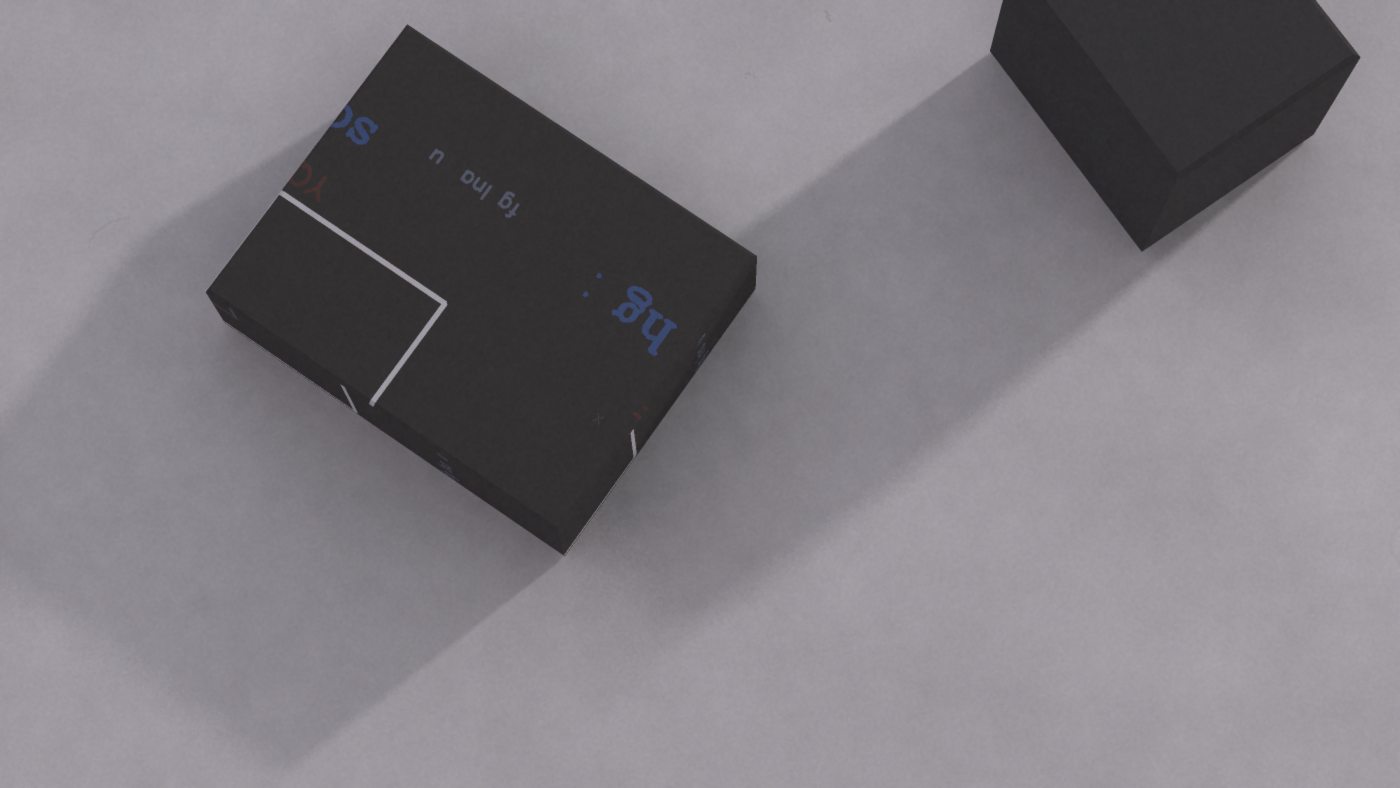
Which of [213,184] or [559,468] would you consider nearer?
[559,468]

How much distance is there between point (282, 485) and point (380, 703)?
0.051 m

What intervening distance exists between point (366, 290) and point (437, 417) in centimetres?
3.0

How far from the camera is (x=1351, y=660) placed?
61.9 cm

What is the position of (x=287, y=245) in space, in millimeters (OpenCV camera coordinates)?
(-84, -30, 613)

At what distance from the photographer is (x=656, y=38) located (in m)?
0.651

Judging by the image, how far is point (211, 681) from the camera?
2.032 feet

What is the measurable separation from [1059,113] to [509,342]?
126 mm

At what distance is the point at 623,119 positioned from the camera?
647 mm

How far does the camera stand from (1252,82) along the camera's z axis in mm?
594

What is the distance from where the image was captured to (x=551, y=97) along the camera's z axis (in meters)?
0.648

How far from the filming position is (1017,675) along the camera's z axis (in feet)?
2.029

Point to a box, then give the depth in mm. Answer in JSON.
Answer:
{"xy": [485, 288], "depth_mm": 611}

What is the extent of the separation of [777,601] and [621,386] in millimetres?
57

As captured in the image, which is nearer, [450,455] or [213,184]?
[450,455]

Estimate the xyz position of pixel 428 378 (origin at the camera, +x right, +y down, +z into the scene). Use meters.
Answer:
(-0.055, -0.003, 0.606)

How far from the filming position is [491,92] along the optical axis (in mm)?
620
